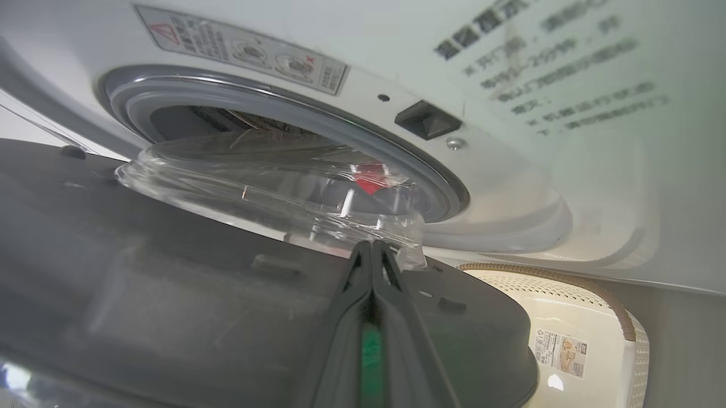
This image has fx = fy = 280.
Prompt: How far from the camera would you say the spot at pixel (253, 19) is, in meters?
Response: The depth at the spot at pixel (253, 19) is 0.086 m.

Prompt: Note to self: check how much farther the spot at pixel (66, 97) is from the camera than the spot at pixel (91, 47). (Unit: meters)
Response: Seen from the camera, the spot at pixel (66, 97) lies further off than the spot at pixel (91, 47) by about 0.091 m.

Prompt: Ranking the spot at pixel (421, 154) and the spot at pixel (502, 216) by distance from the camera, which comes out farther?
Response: For the spot at pixel (421, 154) versus the spot at pixel (502, 216), the deeper object is the spot at pixel (502, 216).

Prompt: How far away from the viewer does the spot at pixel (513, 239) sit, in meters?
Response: The spot at pixel (513, 239) appears at a camera distance of 0.277 m.

